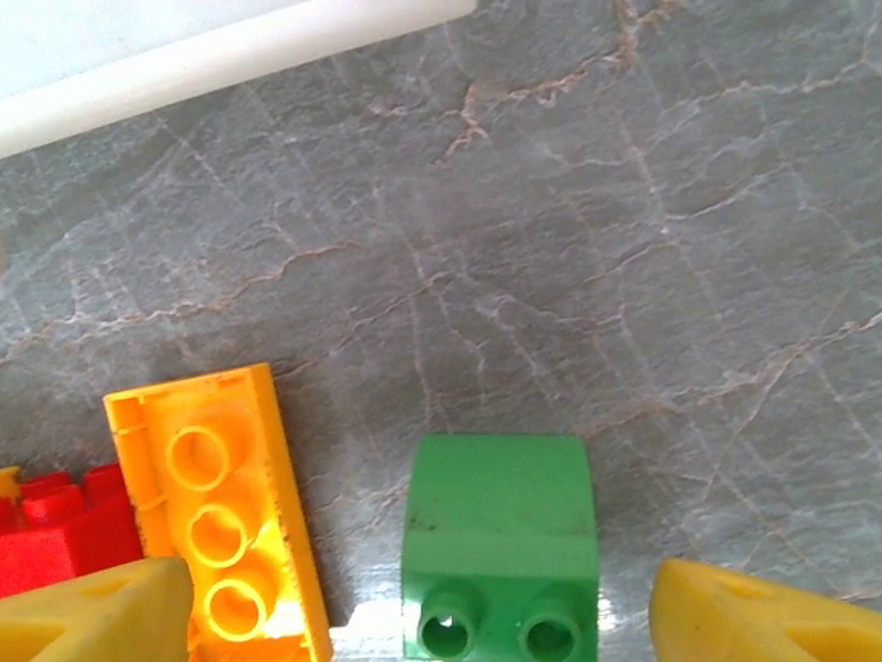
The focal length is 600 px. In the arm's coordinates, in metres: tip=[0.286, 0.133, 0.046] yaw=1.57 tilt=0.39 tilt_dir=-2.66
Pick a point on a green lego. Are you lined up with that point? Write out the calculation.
Green lego: at (501, 547)
Spot straight below the gripper: (423, 588)
Error right in the picture ≈ 0.012 m
Error up in the picture ≈ 0.006 m
Picture right, in the arm's axes = (cos(yaw), sin(yaw)) = (cos(1.57), sin(1.57)) = (0.001, 1.000)
Picture up, in the arm's axes = (-sin(yaw), cos(yaw)) = (-1.000, 0.001)
Move = error right * picture right + error up * picture up = 0.012 * (0.001, 1.000) + 0.006 * (-1.000, 0.001) = (-0.006, 0.012) m
Goal = tip + move = (0.286, 0.133) + (-0.006, 0.012) = (0.280, 0.145) m
Distance to move = sqrt((-0.006)^2 + 0.012^2) = 0.013 m
Lined up (within 0.02 m)? 0.013 < 0.02, so yes
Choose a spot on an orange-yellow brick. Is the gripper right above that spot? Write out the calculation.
Orange-yellow brick: at (202, 448)
Spot straight below the gripper: (423, 588)
Error right in the picture ≈ -0.049 m
Error up in the picture ≈ 0.015 m
Picture right, in the arm's axes = (cos(yaw), sin(yaw)) = (cos(1.57), sin(1.57)) = (0.001, 1.000)
Picture up, in the arm's axes = (-sin(yaw), cos(yaw)) = (-1.000, 0.001)
Move = error right * picture right + error up * picture up = -0.049 * (0.001, 1.000) + 0.015 * (-1.000, 0.001) = (-0.015, -0.049) m
Goal = tip + move = (0.286, 0.133) + (-0.015, -0.049) = (0.271, 0.084) m
Distance to move = sqrt((-0.015)^2 + (-0.049)^2) = 0.051 m
Lined up (within 0.02 m)? 0.051 >= 0.02, so no
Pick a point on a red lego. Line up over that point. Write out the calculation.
Red lego: at (5, 550)
Spot straight below the gripper: (423, 588)
Error right in the picture ≈ -0.073 m
Error up in the picture ≈ 0.002 m
Picture right, in the arm's axes = (cos(yaw), sin(yaw)) = (cos(1.57), sin(1.57)) = (0.001, 1.000)
Picture up, in the arm's axes = (-sin(yaw), cos(yaw)) = (-1.000, 0.001)
Move = error right * picture right + error up * picture up = -0.073 * (0.001, 1.000) + 0.002 * (-1.000, 0.001) = (-0.002, -0.073) m
Goal = tip + move = (0.286, 0.133) + (-0.002, -0.073) = (0.284, 0.060) m
Distance to move = sqrt((-0.002)^2 + (-0.073)^2) = 0.073 m
Lined up already (within 0.02 m)? 0.073 >= 0.02, so no
